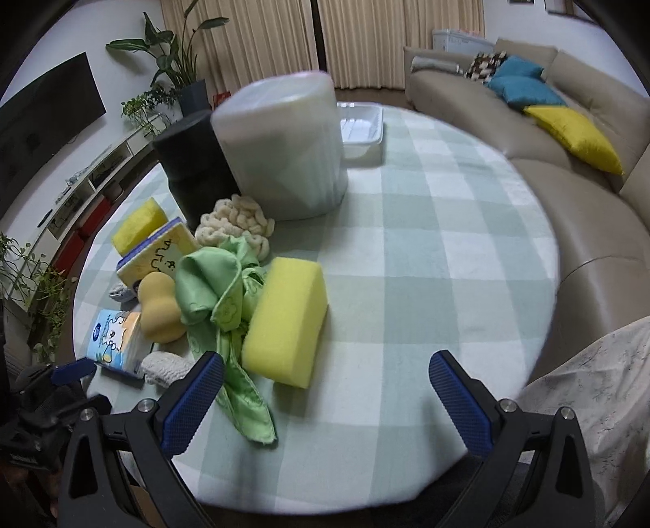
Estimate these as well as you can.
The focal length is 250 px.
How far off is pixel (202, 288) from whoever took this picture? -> approx. 121 millimeters
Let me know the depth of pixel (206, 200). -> approx. 213 millimeters
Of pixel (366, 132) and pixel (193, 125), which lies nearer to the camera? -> pixel (193, 125)
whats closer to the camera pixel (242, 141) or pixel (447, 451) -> pixel (447, 451)
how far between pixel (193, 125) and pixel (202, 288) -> approx. 152 millimeters
